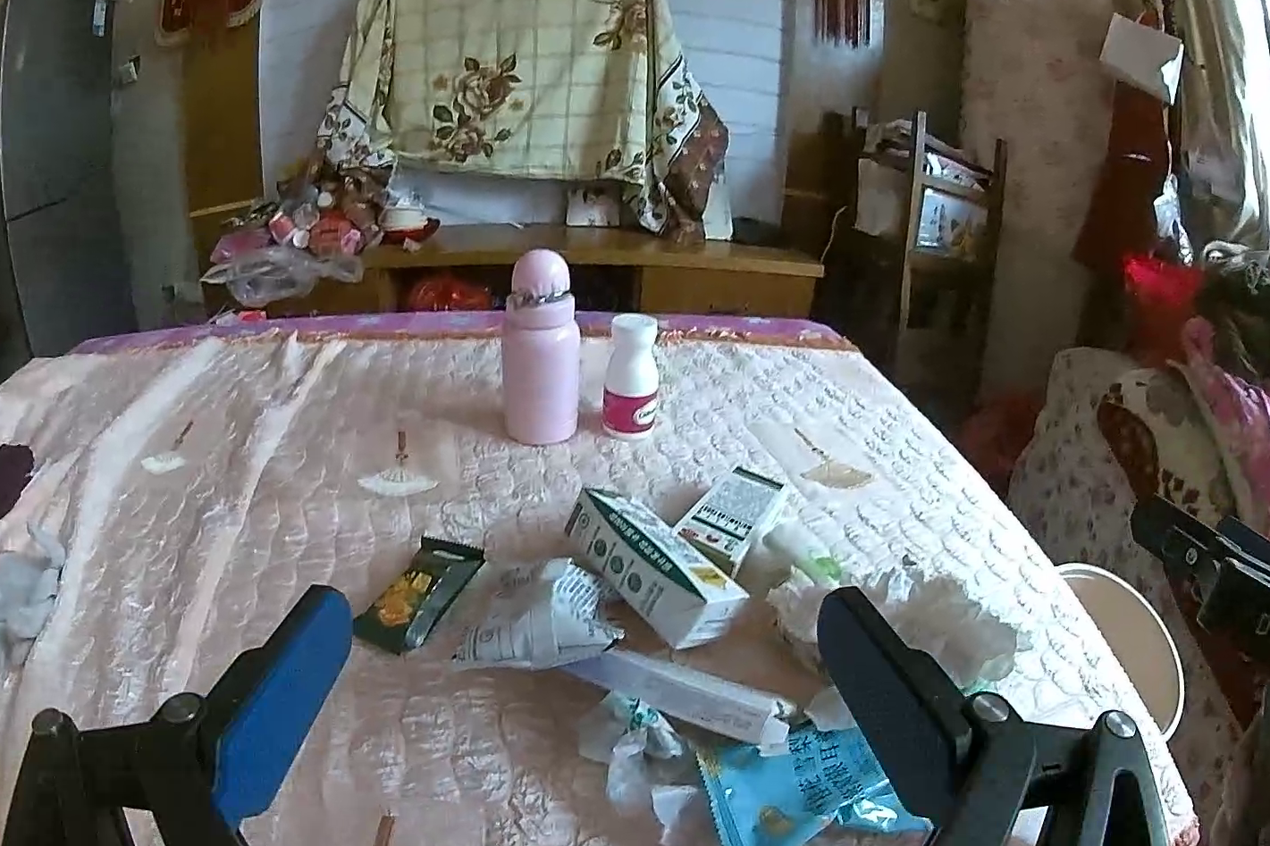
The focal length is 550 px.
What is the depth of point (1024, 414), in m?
1.105
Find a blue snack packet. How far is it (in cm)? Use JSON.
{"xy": [768, 802], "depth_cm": 19.9}
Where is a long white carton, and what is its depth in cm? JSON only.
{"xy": [653, 568], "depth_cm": 29.4}
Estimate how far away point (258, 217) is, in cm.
134.1
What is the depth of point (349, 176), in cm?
133.8
